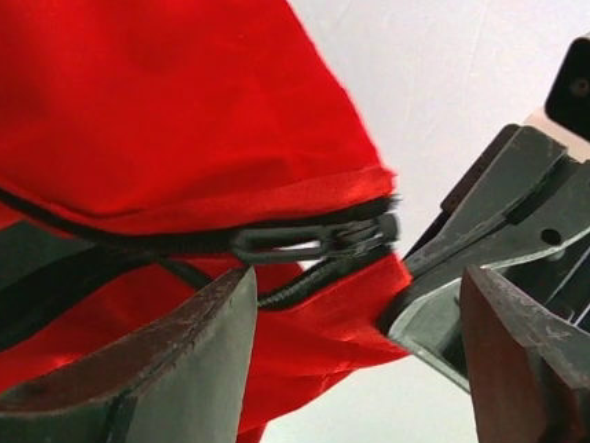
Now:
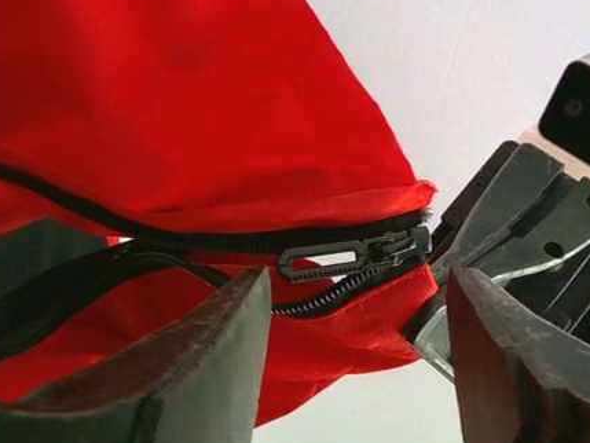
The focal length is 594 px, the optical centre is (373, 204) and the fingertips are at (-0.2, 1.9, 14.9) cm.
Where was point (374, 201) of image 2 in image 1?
[333, 189]
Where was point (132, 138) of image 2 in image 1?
[95, 139]
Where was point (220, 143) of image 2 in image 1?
[185, 142]
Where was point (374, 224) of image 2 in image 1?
[337, 214]
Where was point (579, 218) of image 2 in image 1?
[581, 203]
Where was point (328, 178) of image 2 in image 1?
[287, 168]
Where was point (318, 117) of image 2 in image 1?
[284, 111]
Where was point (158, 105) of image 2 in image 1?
[123, 105]
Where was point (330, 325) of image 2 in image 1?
[298, 317]
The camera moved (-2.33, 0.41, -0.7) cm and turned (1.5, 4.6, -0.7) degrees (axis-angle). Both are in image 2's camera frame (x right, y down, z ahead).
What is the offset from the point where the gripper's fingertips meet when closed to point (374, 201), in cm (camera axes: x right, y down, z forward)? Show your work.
Match in image 1: (333, 189)
Lens distortion: small
With the camera's turn undone = (333, 189) rotated by (-1.5, -4.6, 0.7) degrees = (285, 204)
Shift in x = 285 − 374 = -89 px
Pixels from centre = 285 − 373 = -88 px
Depth = (focal length × move right − pixels from centre × move ahead) ÷ shift = (594 × (-2.33) − (-88) × (-0.7)) ÷ (-89) = (-1384.02 − 61.6) ÷ (-89) = -1445.62 ÷ (-89) = 16.2 cm
Right of the camera = (x − centre x) × depth ÷ focal length = (374 − 373) × 16.2 ÷ 594 = 0.0 cm
Down from the camera = (y − centre y) × depth ÷ focal length = (201 − 204) × 16.2 ÷ 594 = -0.1 cm
From the fingertips = (right, down, depth) − fingertips = (0.0, -0.1, 16.2) − (-0.2, 1.9, 14.9) = (0.2, -2.0, 1.3) cm
Between the fingers? no
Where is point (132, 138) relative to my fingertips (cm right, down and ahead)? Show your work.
Match in image 1: (95, 139)
Lens distortion: small
With the camera's turn undone = (95, 139) rotated by (-1.5, -4.6, 0.7) degrees = (36, 148)
Shift in x = 36 − 132 = -96 px
Pixels from centre = 36 − 373 = -337 px
Depth = (focal length × move right − pixels from centre × move ahead) ÷ shift = (594 × (-2.33) − (-337) × (-0.7)) ÷ (-96) = (-1384.02 − 235.9) ÷ (-96) = -1619.92 ÷ (-96) = 16.9 cm
Right of the camera = (x − centre x) × depth ÷ focal length = (132 − 373) × 16.9 ÷ 594 = -6.9 cm
Down from the camera = (y − centre y) × depth ÷ focal length = (138 − 204) × 16.9 ÷ 594 = -1.9 cm
From the fingertips = (right, down, depth) − fingertips = (-6.9, -1.9, 16.9) − (-0.2, 1.9, 14.9) = (-6.7, -3.8, 2.0) cm
Between the fingers? no
